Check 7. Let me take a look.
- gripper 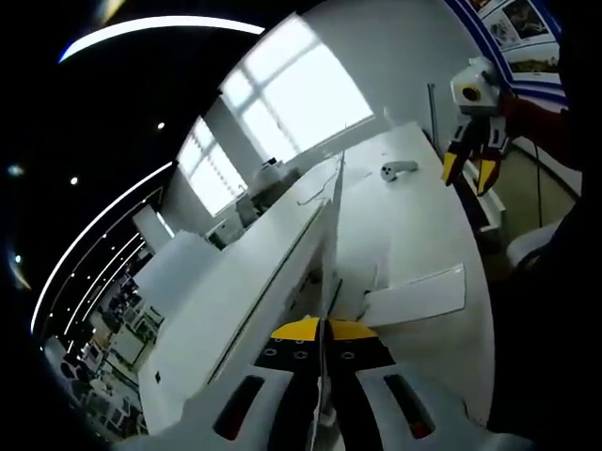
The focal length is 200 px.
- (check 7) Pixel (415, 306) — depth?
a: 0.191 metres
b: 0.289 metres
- a
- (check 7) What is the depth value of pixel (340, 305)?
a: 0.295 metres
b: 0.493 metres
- a
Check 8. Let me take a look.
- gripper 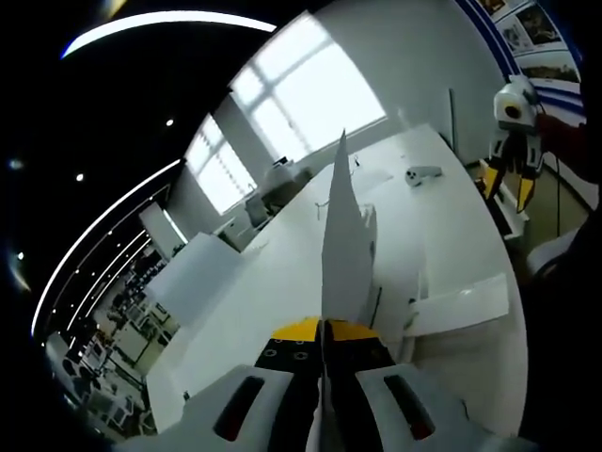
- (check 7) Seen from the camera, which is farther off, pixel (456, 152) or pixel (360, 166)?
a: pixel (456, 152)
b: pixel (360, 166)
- b
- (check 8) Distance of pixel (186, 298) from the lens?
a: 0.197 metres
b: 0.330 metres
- b
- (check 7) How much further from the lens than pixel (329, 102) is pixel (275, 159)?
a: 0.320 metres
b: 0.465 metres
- b
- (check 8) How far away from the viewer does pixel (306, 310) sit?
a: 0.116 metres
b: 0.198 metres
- b
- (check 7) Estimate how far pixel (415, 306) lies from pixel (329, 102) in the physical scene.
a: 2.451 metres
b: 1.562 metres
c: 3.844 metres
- a
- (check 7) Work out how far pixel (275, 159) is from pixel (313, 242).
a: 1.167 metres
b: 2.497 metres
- b
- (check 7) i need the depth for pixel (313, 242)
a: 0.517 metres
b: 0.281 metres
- b
